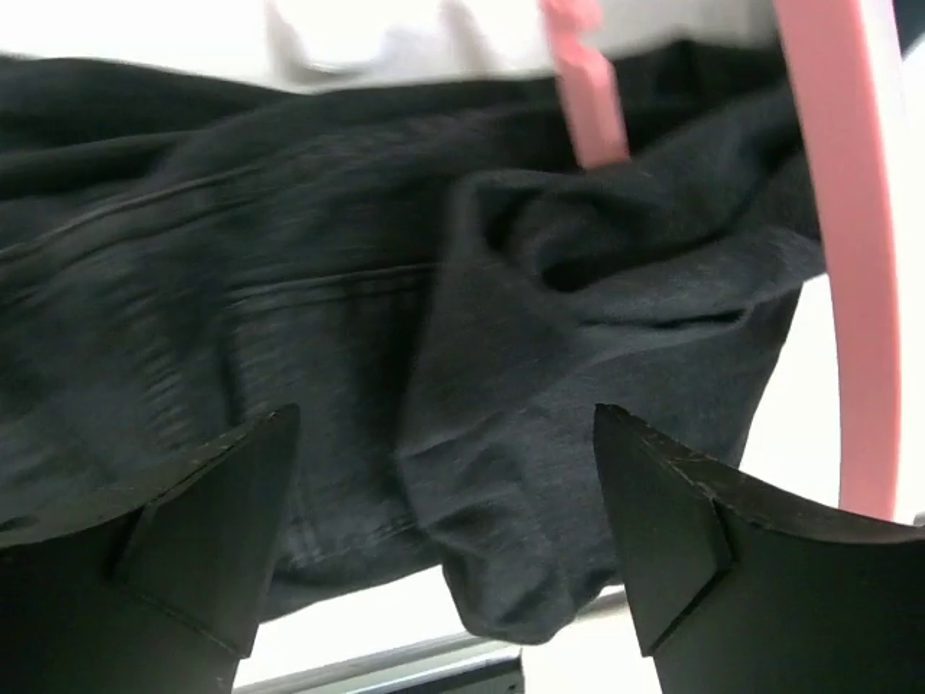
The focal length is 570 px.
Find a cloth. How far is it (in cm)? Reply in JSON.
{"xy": [396, 260], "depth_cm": 18.5}
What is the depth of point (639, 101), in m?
0.21
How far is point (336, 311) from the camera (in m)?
0.18
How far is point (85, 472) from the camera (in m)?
0.18
